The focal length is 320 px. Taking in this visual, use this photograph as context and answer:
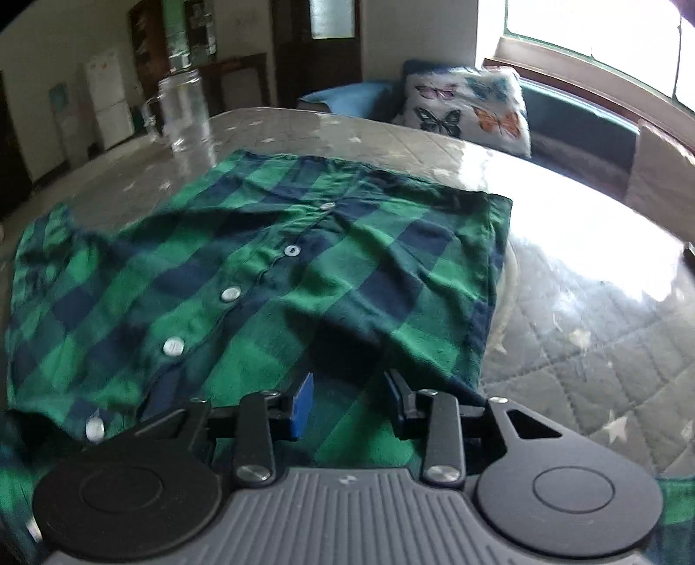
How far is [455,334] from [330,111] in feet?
4.640

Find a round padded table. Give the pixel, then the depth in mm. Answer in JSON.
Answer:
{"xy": [587, 330], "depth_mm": 202}

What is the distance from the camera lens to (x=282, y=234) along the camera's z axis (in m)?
0.282

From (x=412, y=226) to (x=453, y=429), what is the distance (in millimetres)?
245

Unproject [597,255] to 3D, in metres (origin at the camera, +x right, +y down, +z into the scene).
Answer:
(0.265, -0.050, 0.266)

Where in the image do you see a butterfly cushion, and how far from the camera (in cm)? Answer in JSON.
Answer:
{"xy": [469, 109], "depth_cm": 123.9}

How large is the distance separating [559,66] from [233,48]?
278.0 centimetres

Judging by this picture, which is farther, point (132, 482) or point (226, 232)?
point (226, 232)

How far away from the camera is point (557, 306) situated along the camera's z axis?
0.220 m

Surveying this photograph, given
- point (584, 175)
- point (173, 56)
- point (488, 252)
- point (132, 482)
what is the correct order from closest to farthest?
1. point (132, 482)
2. point (488, 252)
3. point (584, 175)
4. point (173, 56)

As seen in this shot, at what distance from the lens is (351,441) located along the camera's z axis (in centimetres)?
15.5

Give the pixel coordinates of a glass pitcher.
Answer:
(183, 113)

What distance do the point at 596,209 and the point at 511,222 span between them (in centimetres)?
18.1

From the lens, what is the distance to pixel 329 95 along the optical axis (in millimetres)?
1323

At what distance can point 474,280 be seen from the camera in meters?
0.236

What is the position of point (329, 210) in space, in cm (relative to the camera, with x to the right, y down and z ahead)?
(-1.8, -9.0, 30.6)

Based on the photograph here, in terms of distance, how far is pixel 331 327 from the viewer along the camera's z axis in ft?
0.652

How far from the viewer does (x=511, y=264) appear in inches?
10.04

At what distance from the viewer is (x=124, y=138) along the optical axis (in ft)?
10.928

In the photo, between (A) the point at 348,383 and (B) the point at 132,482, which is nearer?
(B) the point at 132,482
